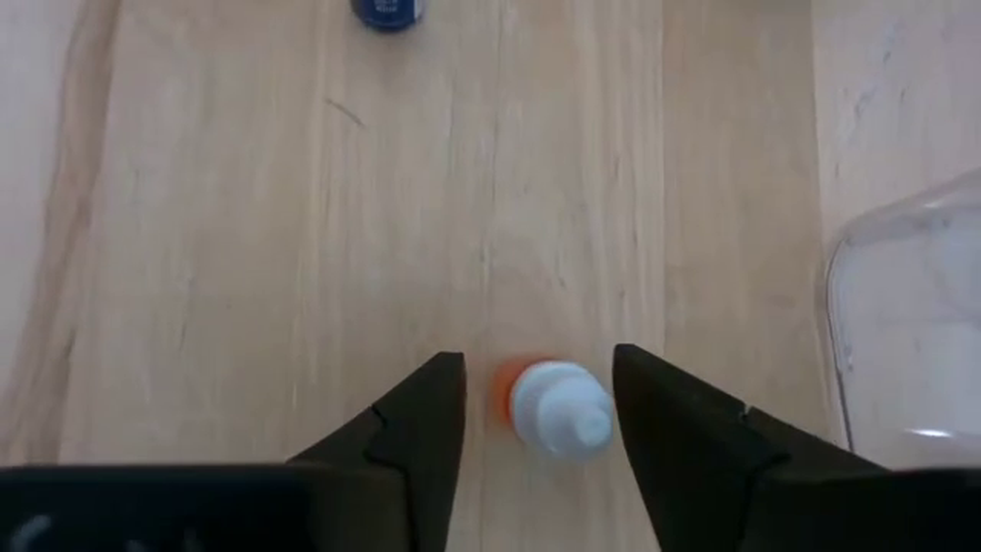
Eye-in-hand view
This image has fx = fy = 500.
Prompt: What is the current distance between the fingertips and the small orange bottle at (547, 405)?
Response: 0.023 metres

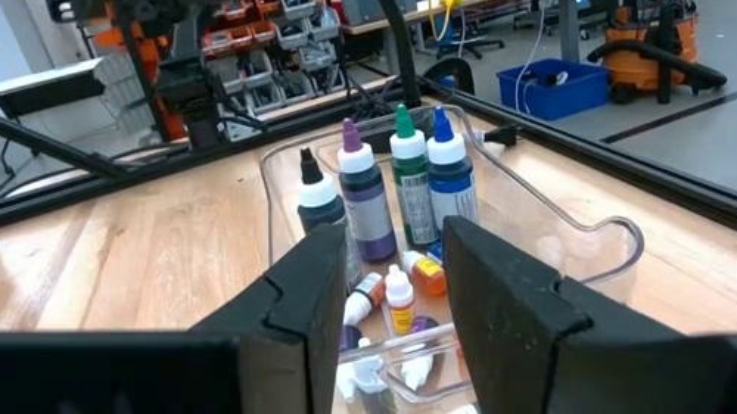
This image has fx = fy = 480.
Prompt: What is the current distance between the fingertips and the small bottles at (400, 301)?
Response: 0.218 metres

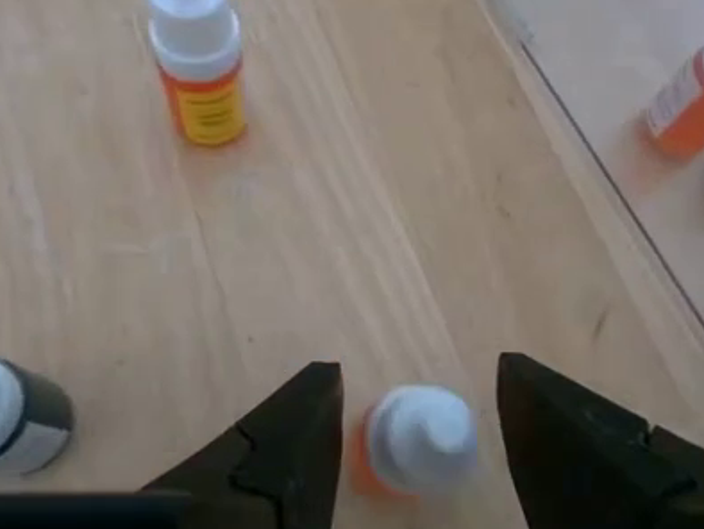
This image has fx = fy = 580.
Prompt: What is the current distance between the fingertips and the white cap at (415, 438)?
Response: 0.030 metres

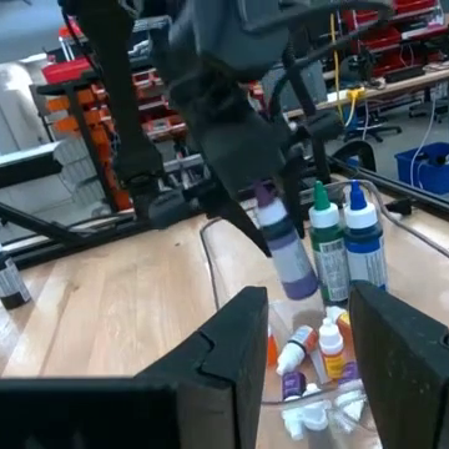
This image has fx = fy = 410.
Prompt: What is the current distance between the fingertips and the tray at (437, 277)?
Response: 0.320 metres

